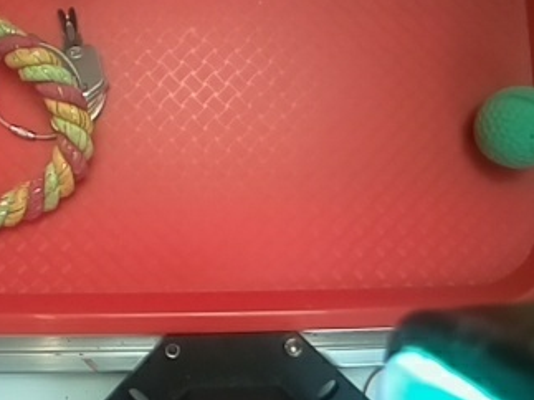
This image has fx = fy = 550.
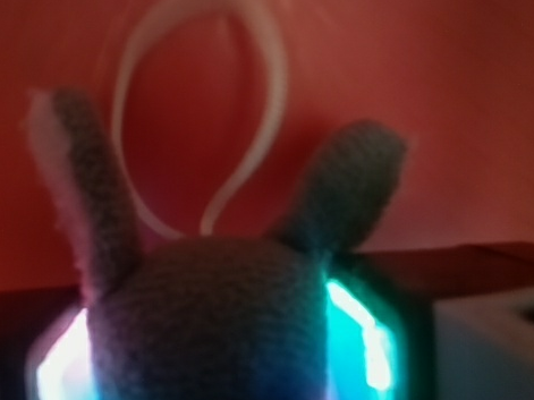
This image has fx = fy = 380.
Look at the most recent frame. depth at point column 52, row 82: 84 mm
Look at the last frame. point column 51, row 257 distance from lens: 99 mm
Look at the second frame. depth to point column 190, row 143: 95 mm
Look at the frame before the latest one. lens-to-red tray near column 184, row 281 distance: 289 mm
